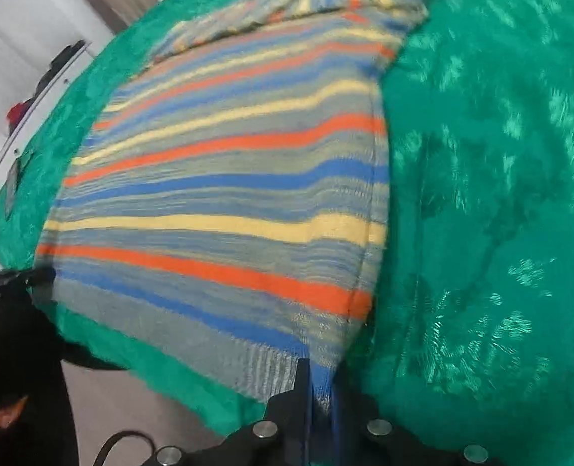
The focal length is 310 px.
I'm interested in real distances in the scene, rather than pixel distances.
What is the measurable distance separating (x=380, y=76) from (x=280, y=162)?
7.5 cm

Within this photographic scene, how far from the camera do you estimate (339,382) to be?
0.09m

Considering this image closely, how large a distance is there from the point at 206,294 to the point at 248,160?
0.07 m

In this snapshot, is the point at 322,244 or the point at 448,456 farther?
the point at 322,244

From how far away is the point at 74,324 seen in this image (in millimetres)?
185

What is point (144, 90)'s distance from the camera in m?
0.27

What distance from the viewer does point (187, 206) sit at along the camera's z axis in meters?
0.15

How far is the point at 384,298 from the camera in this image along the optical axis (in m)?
0.11

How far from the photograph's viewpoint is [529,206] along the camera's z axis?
9.7cm

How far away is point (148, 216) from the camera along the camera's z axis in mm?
166

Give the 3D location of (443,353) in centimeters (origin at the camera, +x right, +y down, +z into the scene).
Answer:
(5.4, 4.0, 9.1)

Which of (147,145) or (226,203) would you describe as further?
(147,145)

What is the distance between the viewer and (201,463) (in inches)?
2.30

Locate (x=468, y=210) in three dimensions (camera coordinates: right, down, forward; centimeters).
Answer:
(7.0, -1.1, 10.6)

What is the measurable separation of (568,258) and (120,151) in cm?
28.6

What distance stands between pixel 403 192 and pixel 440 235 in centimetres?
2.3

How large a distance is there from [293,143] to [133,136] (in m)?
0.15

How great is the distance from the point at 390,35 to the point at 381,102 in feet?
0.23

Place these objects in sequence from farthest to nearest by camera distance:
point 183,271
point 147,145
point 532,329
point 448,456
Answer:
point 147,145, point 183,271, point 532,329, point 448,456

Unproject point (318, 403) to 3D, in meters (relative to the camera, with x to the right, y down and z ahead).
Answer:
(0.010, 0.055, 0.089)

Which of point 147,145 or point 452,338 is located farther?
point 147,145

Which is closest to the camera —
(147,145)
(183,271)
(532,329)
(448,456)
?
(448,456)

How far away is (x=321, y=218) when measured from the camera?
0.12 m
